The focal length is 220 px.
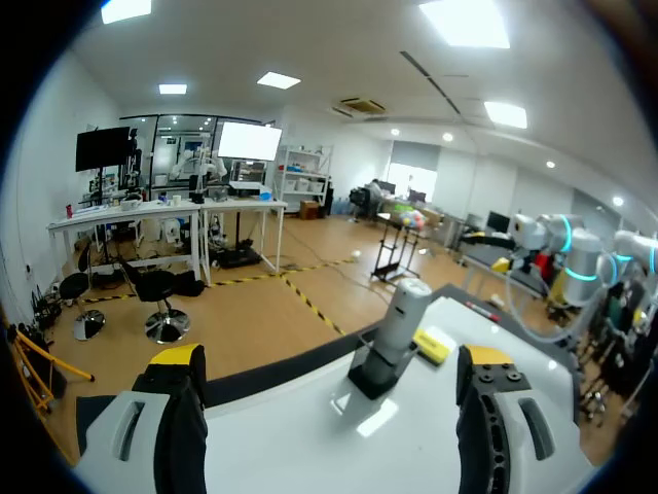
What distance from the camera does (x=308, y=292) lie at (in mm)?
2017

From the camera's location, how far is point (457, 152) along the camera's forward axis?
412.6cm

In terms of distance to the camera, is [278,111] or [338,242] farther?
[278,111]

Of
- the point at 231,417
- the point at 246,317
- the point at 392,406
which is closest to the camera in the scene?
the point at 231,417

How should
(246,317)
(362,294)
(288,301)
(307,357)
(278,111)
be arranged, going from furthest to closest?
1. (278,111)
2. (362,294)
3. (288,301)
4. (246,317)
5. (307,357)

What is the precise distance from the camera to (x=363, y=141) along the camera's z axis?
513.8 cm

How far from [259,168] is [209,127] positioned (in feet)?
12.637

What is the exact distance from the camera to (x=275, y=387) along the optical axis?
28.9 cm

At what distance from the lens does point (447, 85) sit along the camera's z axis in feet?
6.136

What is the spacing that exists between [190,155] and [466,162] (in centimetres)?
526.0

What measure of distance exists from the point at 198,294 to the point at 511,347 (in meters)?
2.037

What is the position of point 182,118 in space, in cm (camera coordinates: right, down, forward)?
(-368.7, -330.3, 353.6)

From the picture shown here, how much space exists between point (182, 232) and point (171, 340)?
192.3cm

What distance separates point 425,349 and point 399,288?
22.4 centimetres

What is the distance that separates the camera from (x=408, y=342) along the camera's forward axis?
0.885 feet

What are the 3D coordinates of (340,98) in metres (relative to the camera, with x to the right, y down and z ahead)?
(0.119, -2.905, 3.285)

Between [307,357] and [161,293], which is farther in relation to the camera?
[161,293]

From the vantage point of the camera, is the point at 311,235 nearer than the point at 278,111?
Yes

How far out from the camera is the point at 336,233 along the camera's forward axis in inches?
158.57

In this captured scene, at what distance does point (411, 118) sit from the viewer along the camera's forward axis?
3559 millimetres

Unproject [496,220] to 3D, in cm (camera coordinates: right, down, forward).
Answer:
(321.6, -68.0, 343.1)

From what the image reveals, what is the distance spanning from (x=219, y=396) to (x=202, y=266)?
2157mm

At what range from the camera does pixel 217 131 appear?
417.9cm
